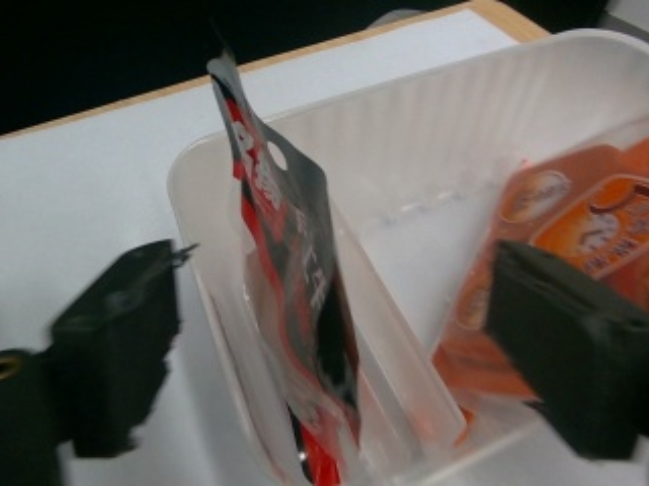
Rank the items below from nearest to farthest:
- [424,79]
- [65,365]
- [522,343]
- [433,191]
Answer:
[65,365] → [522,343] → [424,79] → [433,191]

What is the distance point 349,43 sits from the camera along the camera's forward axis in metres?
0.40

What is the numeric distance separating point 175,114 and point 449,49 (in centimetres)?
24.0

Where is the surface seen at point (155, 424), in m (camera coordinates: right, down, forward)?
(-0.080, 0.085, 0.202)

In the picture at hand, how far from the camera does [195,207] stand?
0.595 feet

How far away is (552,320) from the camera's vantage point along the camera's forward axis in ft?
0.25

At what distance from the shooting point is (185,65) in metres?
1.13

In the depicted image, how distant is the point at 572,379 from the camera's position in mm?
72

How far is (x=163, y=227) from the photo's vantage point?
0.880 feet

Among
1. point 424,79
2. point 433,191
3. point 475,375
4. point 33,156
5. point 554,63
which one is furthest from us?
point 33,156

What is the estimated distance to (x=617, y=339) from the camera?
0.217 feet

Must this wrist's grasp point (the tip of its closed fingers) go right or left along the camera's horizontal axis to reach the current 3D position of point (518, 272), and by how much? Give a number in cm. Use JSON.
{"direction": "right", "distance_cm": 3.6}

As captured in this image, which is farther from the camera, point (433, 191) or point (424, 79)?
point (433, 191)

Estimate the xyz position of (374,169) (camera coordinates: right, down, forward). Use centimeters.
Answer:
(2.6, -4.0, 23.9)

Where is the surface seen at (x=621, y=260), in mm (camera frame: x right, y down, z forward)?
(105, 6, 163)

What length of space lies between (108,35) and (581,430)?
115.4 cm

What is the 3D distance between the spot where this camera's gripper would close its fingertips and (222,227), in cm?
10.7

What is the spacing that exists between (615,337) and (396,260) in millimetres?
189

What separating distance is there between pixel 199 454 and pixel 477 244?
186 mm

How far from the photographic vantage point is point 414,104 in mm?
218

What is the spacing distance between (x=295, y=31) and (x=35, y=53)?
0.66 meters

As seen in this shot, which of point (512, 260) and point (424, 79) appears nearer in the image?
point (512, 260)

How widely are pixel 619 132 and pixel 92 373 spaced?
0.24 meters

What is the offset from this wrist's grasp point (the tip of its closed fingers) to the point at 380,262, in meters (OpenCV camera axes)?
(0.030, 0.005, 0.142)

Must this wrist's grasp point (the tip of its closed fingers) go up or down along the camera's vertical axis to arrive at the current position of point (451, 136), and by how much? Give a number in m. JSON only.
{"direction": "up", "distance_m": 0.065}

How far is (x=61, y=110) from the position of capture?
1035 millimetres

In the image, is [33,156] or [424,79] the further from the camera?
[33,156]
